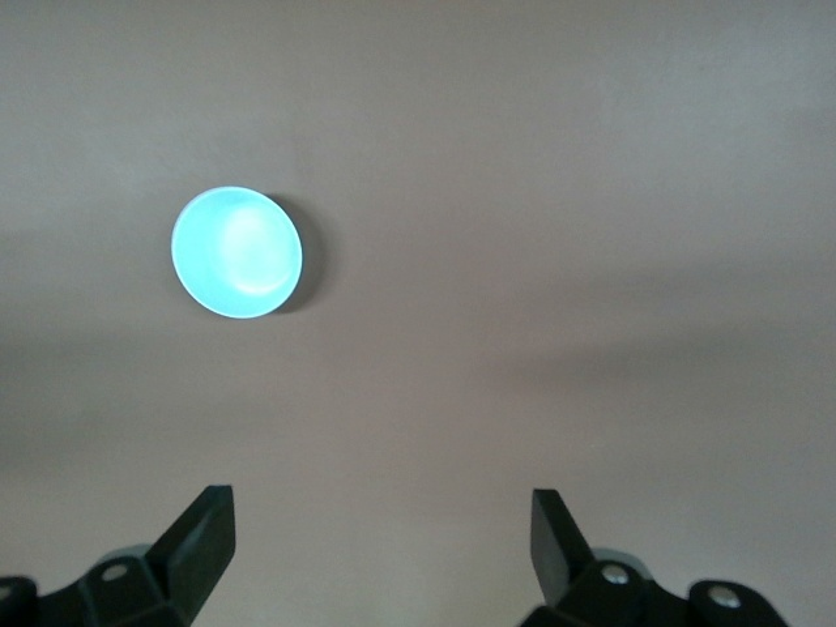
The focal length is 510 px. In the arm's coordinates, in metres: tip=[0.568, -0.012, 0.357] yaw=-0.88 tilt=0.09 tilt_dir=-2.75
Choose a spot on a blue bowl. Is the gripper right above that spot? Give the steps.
Blue bowl: at (237, 247)
Spot straight below the gripper: (416, 305)
Offset right in the picture ≈ -0.175 m
Offset up in the picture ≈ 0.060 m
Picture right, in the arm's axes = (cos(yaw), sin(yaw)) = (cos(-0.88), sin(-0.88)) = (0.637, -0.771)
Picture up, in the arm's axes = (-sin(yaw), cos(yaw)) = (0.771, 0.637)
Move = offset right × picture right + offset up × picture up = -0.175 × (0.637, -0.771) + 0.060 × (0.771, 0.637) = (-0.065, 0.173) m
Target = tip + move = (0.568, -0.012) + (-0.065, 0.173) = (0.503, 0.161) m
Distance to move = √((-0.065)² + 0.173²) = 0.185 m
Lined up (within 0.02 m)? 0.185 ≥ 0.02, so no
